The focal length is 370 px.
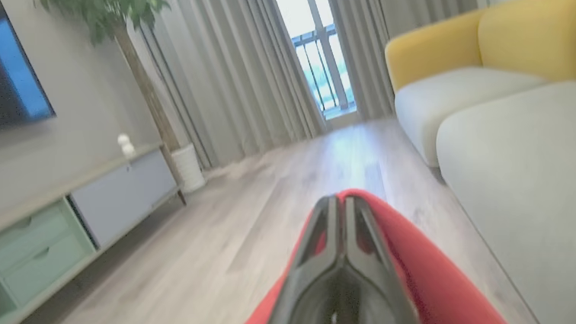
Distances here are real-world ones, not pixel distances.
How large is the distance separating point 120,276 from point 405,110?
1.766m

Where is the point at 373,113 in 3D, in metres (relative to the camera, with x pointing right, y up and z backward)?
(0.816, 0.464, -3.492)

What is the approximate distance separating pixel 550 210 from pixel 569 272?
0.432 feet

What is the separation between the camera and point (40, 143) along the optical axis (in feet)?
7.611

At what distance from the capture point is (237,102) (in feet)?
12.140

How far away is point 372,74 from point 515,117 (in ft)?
8.078

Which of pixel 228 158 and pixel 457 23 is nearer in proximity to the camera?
pixel 457 23

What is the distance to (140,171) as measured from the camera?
2481 mm

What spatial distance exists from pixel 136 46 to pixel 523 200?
354.8 cm

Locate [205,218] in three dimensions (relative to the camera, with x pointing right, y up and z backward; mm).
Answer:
(-509, -356, -2413)

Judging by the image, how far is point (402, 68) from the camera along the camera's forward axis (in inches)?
100.08

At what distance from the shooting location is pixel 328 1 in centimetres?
342.5

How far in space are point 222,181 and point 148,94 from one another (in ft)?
2.869

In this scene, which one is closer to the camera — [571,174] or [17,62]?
[571,174]

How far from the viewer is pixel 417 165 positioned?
6.467ft

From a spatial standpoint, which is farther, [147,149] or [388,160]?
[147,149]

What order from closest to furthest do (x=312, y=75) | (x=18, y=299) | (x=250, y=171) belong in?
(x=18, y=299) → (x=250, y=171) → (x=312, y=75)

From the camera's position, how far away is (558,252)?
532 millimetres

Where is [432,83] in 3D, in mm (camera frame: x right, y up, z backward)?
(838, 459, -2096)

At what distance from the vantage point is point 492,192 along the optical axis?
0.809 m

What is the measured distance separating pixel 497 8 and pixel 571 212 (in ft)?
6.569

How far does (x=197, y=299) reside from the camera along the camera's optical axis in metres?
1.487

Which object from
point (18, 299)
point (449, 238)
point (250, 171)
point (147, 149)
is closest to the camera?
point (449, 238)
